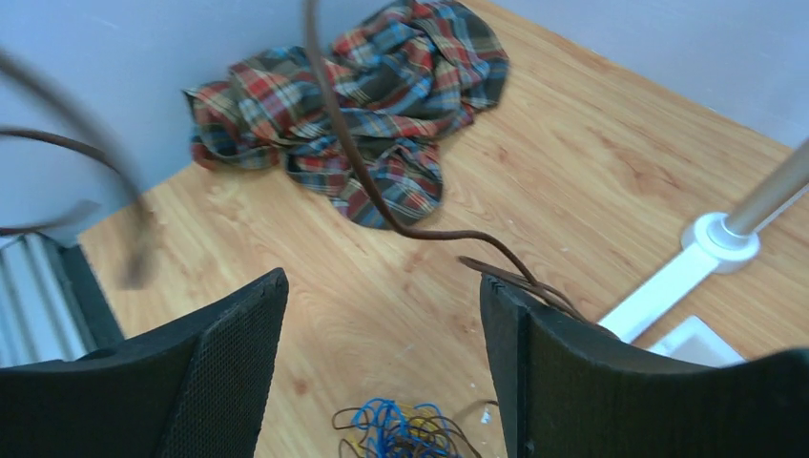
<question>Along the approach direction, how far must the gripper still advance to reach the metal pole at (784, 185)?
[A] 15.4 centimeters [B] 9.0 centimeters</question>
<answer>A</answer>
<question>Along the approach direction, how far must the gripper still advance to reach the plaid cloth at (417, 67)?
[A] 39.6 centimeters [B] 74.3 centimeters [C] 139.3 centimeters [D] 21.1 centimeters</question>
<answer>A</answer>
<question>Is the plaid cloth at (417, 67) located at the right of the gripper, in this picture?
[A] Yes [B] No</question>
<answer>A</answer>
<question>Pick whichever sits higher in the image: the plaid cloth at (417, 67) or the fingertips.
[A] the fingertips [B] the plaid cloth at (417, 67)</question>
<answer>B</answer>
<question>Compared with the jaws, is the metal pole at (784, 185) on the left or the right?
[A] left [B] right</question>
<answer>B</answer>
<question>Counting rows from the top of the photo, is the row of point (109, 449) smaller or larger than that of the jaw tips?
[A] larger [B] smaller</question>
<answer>A</answer>
